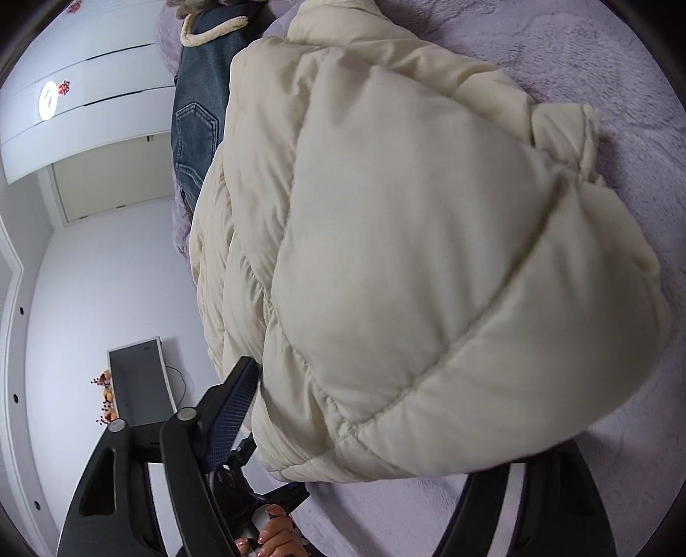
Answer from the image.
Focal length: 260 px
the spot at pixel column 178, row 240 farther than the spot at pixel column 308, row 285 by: 807 mm.
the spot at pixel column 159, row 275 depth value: 1769 mm.
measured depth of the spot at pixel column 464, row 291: 46 mm.
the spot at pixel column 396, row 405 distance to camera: 67 mm.
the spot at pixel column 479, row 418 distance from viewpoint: 49 mm.
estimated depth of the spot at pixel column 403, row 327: 56 mm.
